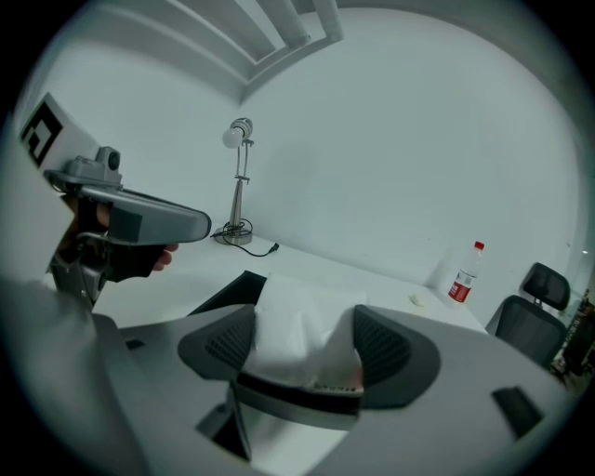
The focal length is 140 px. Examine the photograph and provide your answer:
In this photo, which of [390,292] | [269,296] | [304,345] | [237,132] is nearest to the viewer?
[304,345]

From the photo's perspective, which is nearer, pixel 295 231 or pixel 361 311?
pixel 361 311

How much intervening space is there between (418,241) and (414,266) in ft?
0.318

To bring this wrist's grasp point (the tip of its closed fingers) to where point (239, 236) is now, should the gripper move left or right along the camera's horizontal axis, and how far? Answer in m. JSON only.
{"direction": "left", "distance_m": 0.225}

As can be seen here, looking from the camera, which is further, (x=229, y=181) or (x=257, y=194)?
(x=229, y=181)

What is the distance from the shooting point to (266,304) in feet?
0.305

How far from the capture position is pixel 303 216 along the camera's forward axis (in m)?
0.560

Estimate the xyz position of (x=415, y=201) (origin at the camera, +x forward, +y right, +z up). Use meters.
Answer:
(0.401, 0.398, 0.123)

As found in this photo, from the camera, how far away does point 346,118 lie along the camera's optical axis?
43.0cm

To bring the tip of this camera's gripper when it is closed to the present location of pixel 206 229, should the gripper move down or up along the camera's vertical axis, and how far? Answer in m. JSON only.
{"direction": "up", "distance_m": 0.060}

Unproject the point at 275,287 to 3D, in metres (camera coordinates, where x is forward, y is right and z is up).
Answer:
(0.099, -0.018, -0.038)

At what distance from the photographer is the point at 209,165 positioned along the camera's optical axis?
59.5 centimetres

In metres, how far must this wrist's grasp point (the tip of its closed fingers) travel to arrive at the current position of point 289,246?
0.500

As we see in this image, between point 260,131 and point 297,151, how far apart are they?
238 millimetres

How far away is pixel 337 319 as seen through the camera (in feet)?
0.272

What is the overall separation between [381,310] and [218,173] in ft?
2.790

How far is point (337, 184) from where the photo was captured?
492mm

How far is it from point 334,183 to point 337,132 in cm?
20.5

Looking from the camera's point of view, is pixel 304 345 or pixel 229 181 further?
pixel 229 181

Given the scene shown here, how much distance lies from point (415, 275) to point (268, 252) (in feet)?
1.837

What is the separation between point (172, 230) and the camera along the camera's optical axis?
87 millimetres

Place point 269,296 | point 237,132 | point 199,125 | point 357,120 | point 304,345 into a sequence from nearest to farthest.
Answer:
1. point 304,345
2. point 269,296
3. point 237,132
4. point 357,120
5. point 199,125

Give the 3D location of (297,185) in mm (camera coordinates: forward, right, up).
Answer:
(547, -11, 207)

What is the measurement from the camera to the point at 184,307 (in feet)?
0.637

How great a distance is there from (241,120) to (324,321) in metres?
0.440

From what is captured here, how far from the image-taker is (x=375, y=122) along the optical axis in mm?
396

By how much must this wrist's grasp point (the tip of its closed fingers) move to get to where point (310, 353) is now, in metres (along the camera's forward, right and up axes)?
(-0.035, 0.013, -0.019)
